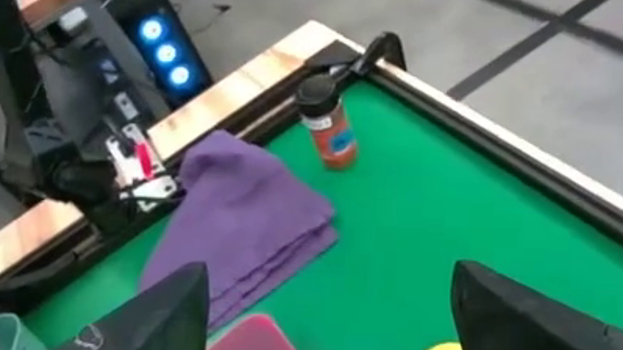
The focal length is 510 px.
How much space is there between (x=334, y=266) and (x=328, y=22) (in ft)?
7.05

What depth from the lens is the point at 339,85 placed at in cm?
67.4

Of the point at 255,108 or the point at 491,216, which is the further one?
the point at 255,108

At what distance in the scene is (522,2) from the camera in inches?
83.74

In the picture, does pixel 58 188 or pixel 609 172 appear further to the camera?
pixel 609 172

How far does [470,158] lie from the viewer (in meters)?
0.54

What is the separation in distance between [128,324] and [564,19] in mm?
2220

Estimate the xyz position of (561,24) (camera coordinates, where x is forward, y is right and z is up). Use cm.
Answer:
(195.6, 93.2, 56.2)

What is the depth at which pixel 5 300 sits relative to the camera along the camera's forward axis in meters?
0.57

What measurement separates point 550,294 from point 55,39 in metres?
2.92

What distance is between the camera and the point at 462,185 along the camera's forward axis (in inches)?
20.52

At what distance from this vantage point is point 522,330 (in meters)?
0.08

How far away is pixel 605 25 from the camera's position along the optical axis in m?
1.88

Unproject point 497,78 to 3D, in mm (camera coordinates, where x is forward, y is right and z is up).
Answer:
(1865, 664, 343)

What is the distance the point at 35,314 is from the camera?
58.5cm

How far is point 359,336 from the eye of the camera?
17.67 inches

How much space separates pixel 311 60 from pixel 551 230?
1.295 ft

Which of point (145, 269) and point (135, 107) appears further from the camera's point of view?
point (135, 107)

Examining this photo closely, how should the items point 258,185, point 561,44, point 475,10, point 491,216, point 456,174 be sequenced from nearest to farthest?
point 491,216, point 456,174, point 258,185, point 561,44, point 475,10

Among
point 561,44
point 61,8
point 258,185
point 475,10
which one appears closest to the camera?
point 258,185

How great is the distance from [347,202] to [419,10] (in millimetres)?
1975

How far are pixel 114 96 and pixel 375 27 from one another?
117.2cm

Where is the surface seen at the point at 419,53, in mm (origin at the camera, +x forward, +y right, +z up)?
(2112, 435, 490)
